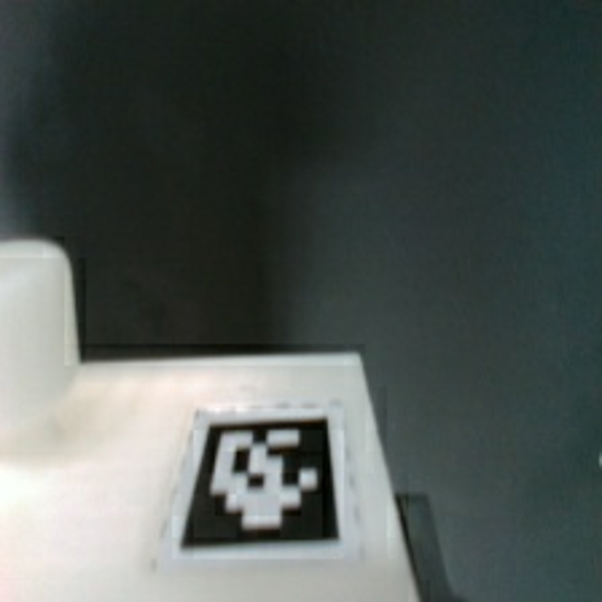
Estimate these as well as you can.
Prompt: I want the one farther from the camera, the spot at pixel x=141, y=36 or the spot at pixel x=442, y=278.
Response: spot at pixel x=442, y=278

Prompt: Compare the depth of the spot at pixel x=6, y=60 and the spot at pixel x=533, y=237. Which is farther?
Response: spot at pixel x=533, y=237

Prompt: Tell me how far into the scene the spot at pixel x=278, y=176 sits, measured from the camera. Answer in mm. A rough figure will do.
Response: 120

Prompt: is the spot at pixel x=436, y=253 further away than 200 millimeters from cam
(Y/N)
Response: N.

